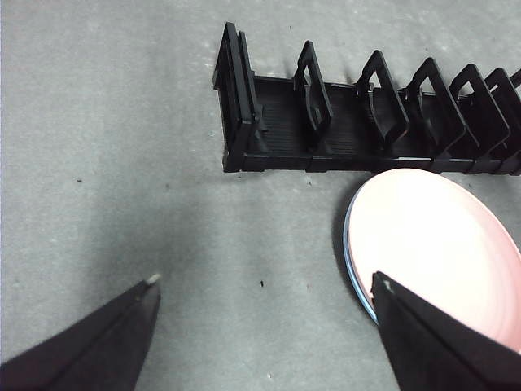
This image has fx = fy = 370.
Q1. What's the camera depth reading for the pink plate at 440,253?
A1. 39.2 cm.

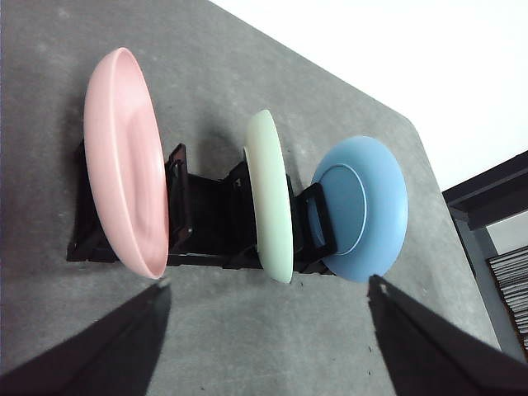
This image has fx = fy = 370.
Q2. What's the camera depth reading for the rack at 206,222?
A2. 46.4 cm.

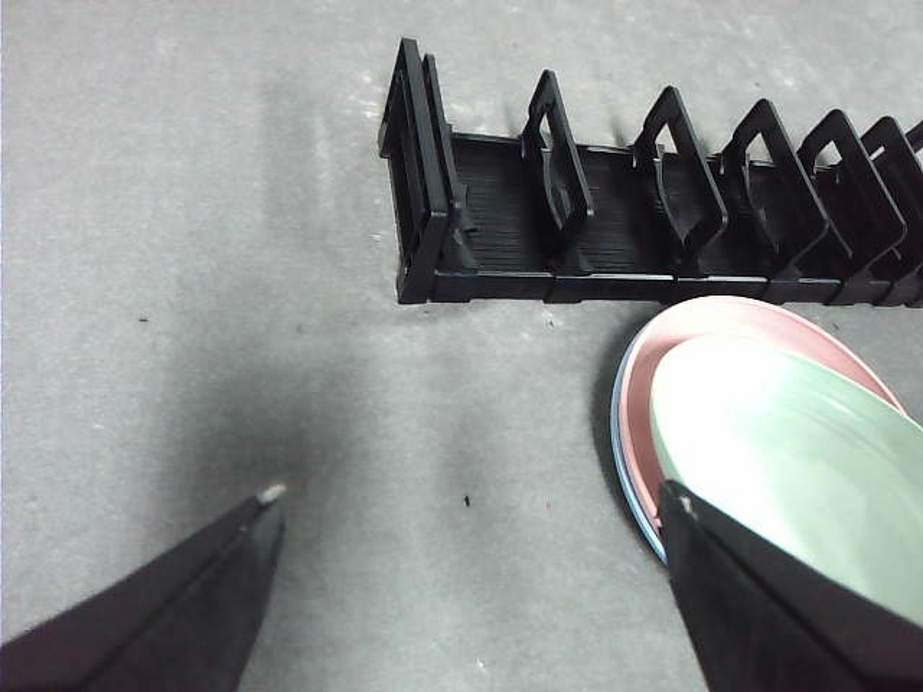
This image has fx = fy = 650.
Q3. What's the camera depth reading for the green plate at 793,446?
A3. 39.8 cm.

